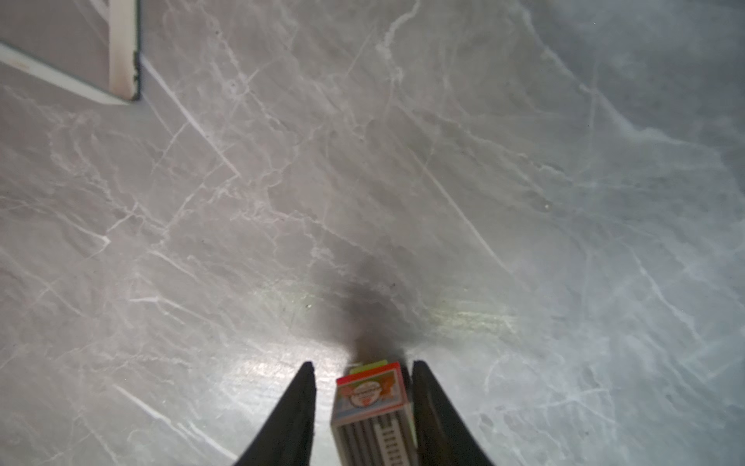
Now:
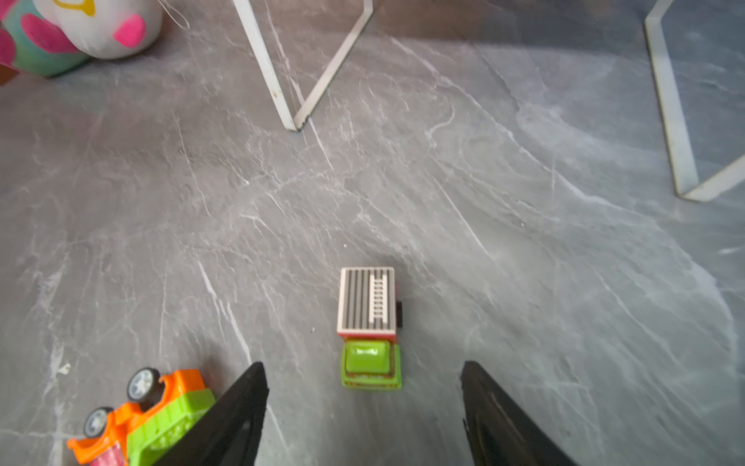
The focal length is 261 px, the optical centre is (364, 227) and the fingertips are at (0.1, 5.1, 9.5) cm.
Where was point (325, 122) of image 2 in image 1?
[179, 62]
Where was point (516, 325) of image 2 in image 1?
[539, 347]
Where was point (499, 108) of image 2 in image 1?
out of view
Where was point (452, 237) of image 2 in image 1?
[454, 253]
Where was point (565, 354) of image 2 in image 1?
[589, 363]
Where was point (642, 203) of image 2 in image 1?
[710, 125]
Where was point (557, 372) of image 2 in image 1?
[580, 383]
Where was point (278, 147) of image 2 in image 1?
[119, 149]
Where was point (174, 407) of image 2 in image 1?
out of view
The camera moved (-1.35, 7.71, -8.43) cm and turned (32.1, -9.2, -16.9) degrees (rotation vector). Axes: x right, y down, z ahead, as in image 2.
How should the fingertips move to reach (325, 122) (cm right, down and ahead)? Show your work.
Match in image 1: (179, 62)
Lens distortion: small
Without the rotation = (179, 62) rotated by (-32.1, 9.2, 16.9) degrees = (285, 201)
Disparity in y = 201 - 122 = 79 px
Pixels from centre = 201 - 227 = -26 px
Depth = (focal length × move down - pixels from centre × move ahead) / disparity = (261 × 7.71 - (-26) × (-8.43)) / 79 = (2012.31 - 219.18) / 79 = 1793.13 / 79 = 22.7 cm
Right of the camera ≈ -3.4 cm
Down from the camera ≈ -8.5 cm
Offset = (right, down, depth) - fingertips = (-3.4, -8.5, 22.7) - (0.1, 5.1, 9.5) = (-3.5, -13.6, 13.2) cm
Would the fingertips close on that exact spot? no
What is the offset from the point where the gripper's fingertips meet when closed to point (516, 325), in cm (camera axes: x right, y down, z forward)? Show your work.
Match in image 1: (539, 347)
Lens distortion: small
Without the rotation = (539, 347) rotated by (-32.1, 9.2, 16.9) degrees = (685, 843)
Disparity in y = 843 - 325 = 518 px
Pixels from centre = 843 - 227 = 616 px
Depth = (focal length × move down - pixels from centre × move ahead) / disparity = (261 × 7.71 - 616 × (-8.43)) / 518 = (2012.31 - (-5192.88)) / 518 = 7205.19 / 518 = 13.9 cm
Right of the camera ≈ 8.1 cm
Down from the camera ≈ 4.8 cm
Offset = (right, down, depth) - fingertips = (8.1, 4.8, 13.9) - (0.1, 5.1, 9.5) = (8.0, -0.3, 4.4) cm
Would the fingertips close on that exact spot? no
